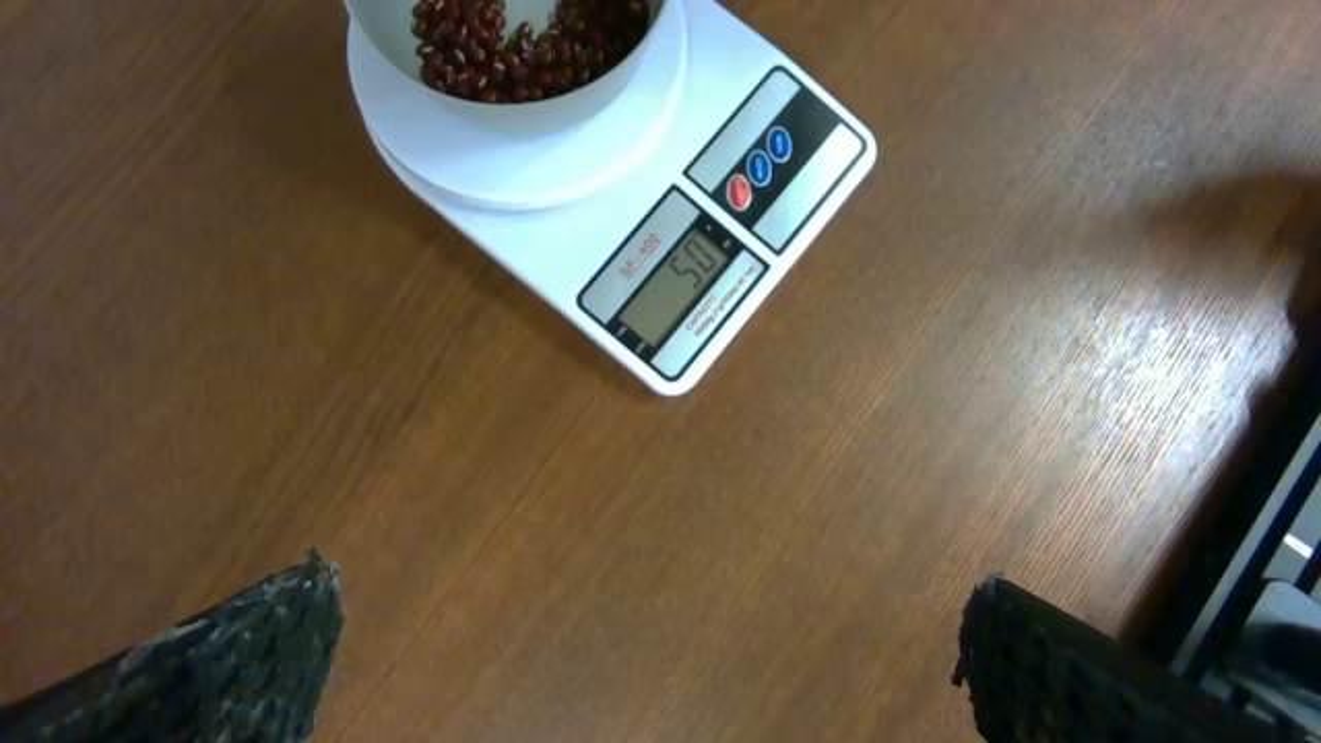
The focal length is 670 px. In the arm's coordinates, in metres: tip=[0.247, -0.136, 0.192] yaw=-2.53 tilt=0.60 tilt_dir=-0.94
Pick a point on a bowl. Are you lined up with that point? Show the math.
Bowl: at (570, 110)
Spot straight below the gripper: (663, 514)
Offset right in the picture ≈ -0.034 m
Offset up in the picture ≈ 0.150 m
Picture right, in the arm's axes = (cos(yaw), sin(yaw)) = (cos(-2.53), sin(-2.53)) = (-0.819, -0.574)
Picture up, in the arm's axes = (-sin(yaw), cos(yaw)) = (0.574, -0.819)
Move = offset right × picture right + offset up × picture up = -0.034 × (-0.819, -0.574) + 0.150 × (0.574, -0.819) = (0.114, -0.103) m
Target = tip + move = (0.247, -0.136) + (0.114, -0.103) = (0.361, -0.239) m
Length of the move = √(0.114² + (-0.103)²) = 0.154 m
Lined up (within 0.02 m)? 0.154 ≥ 0.02, so no
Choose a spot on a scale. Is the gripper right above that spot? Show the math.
Scale: at (649, 213)
Spot straight below the gripper: (663, 514)
Offset right in the picture ≈ -0.007 m
Offset up in the picture ≈ 0.129 m
Picture right, in the arm's axes = (cos(yaw), sin(yaw)) = (cos(-2.53), sin(-2.53)) = (-0.819, -0.574)
Picture up, in the arm's axes = (-sin(yaw), cos(yaw)) = (0.574, -0.819)
Move = offset right × picture right + offset up × picture up = -0.007 × (-0.819, -0.574) + 0.129 × (0.574, -0.819) = (0.080, -0.102) m
Target = tip + move = (0.247, -0.136) + (0.080, -0.102) = (0.327, -0.238) m
Length of the move = √(0.080² + (-0.102)²) = 0.130 m
Lined up (within 0.02 m)? 0.130 ≥ 0.02, so no
